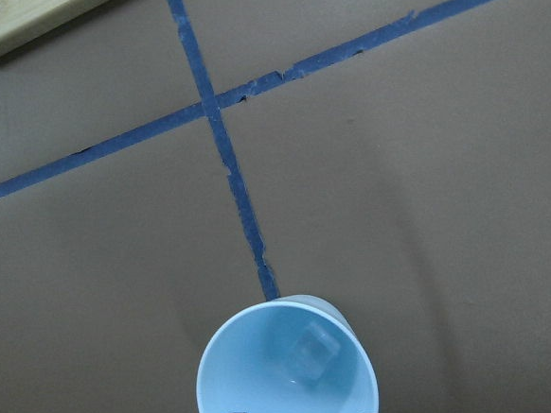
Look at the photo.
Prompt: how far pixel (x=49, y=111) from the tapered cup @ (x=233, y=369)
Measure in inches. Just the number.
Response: 8.6

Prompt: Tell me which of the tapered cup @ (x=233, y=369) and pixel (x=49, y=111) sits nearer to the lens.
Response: tapered cup @ (x=233, y=369)

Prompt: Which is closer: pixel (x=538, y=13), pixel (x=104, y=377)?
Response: pixel (x=538, y=13)

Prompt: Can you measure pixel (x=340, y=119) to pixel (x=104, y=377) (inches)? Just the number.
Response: 8.9

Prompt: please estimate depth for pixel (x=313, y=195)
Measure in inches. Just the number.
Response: 10.5

